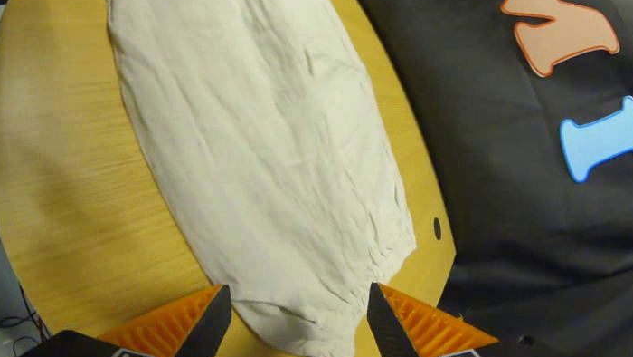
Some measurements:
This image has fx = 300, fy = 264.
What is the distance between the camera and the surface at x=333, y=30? roughly 41.8 cm
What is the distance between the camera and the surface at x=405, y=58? roughly 69.7 cm
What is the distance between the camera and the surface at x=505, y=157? roughly 59.3 cm
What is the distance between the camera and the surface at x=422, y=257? roughly 49.6 cm
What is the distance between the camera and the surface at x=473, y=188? roughly 66.9 cm
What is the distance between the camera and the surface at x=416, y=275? roughly 45.4 cm
